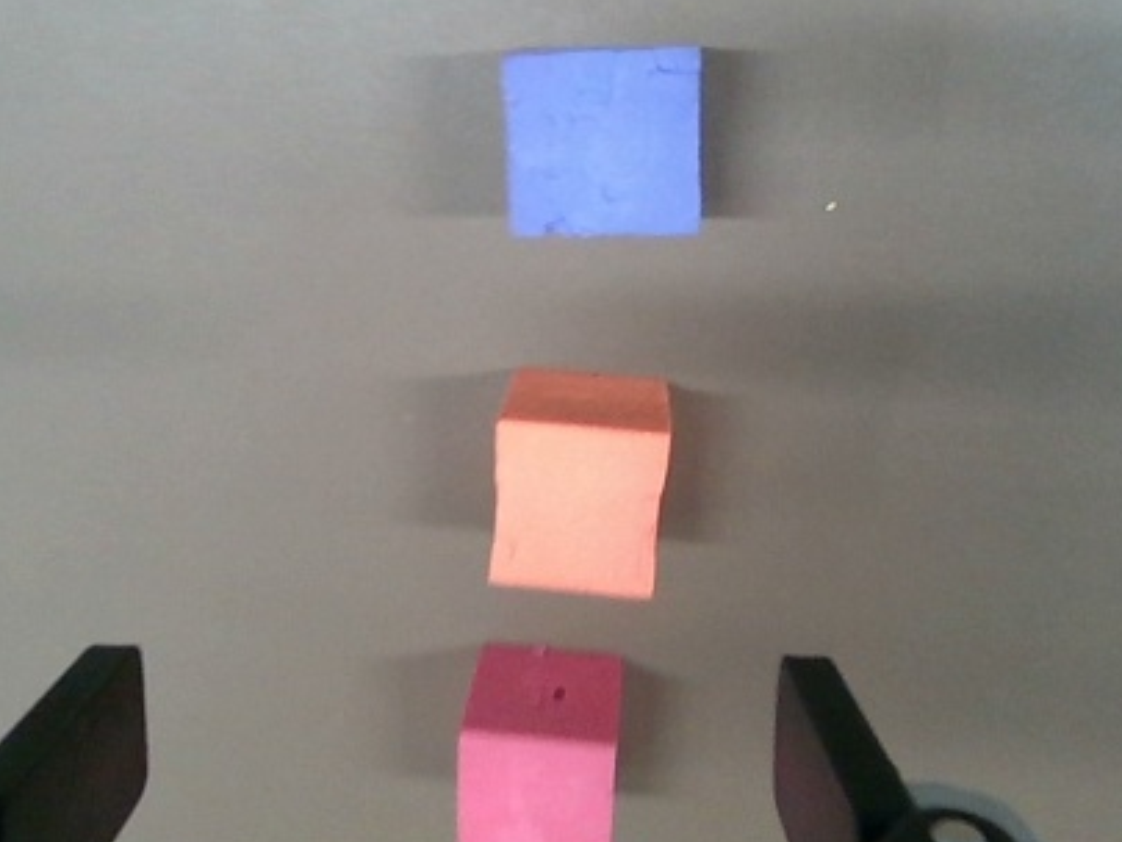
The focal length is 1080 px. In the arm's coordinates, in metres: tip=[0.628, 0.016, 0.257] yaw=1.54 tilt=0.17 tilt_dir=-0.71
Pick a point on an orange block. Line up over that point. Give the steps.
Orange block: at (583, 480)
Spot straight below the gripper: (574, 324)
Error right in the image ~ 0.006 m
Error up in the image ~ -0.042 m
Image right, in the arm's axes = (cos(yaw), sin(yaw)) = (cos(1.54), sin(1.54)) = (0.031, 1.000)
Image up, in the arm's axes = (-sin(yaw), cos(yaw)) = (-1.000, 0.031)
Move = error right * image right + error up * image up = 0.006 * (0.031, 1.000) + (-0.042) * (-1.000, 0.031) = (0.042, 0.005) m
Goal = tip + move = (0.628, 0.016) + (0.042, 0.005) = (0.670, 0.021) m
Length of the move = sqrt(0.042**2 + 0.005**2) = 0.042 m
Already lined up (within 0.02 m)? 0.042 >= 0.02, so no
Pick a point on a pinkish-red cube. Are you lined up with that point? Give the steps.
Pinkish-red cube: at (541, 754)
Spot straight below the gripper: (574, 324)
Error right in the image ~ -0.009 m
Error up in the image ~ -0.153 m
Image right, in the arm's axes = (cos(yaw), sin(yaw)) = (cos(1.54), sin(1.54)) = (0.031, 1.000)
Image up, in the arm's axes = (-sin(yaw), cos(yaw)) = (-1.000, 0.031)
Move = error right * image right + error up * image up = -0.009 * (0.031, 1.000) + (-0.153) * (-1.000, 0.031) = (0.153, -0.014) m
Goal = tip + move = (0.628, 0.016) + (0.153, -0.014) = (0.781, 0.002) m
Length of the move = sqrt(0.153**2 + (-0.014)**2) = 0.154 m
Lined up (within 0.02 m)? 0.154 >= 0.02, so no
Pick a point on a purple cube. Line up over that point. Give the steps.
Purple cube: at (602, 142)
Spot straight below the gripper: (574, 324)
Error right in the image ~ 0.014 m
Error up in the image ~ 0.074 m
Image right, in the arm's axes = (cos(yaw), sin(yaw)) = (cos(1.54), sin(1.54)) = (0.031, 1.000)
Image up, in the arm's axes = (-sin(yaw), cos(yaw)) = (-1.000, 0.031)
Move = error right * image right + error up * image up = 0.014 * (0.031, 1.000) + 0.074 * (-1.000, 0.031) = (-0.074, 0.016) m
Goal = tip + move = (0.628, 0.016) + (-0.074, 0.016) = (0.554, 0.032) m
Length of the move = sqrt((-0.074)**2 + 0.016**2) = 0.076 m
Already lined up (within 0.02 m)? 0.076 >= 0.02, so no
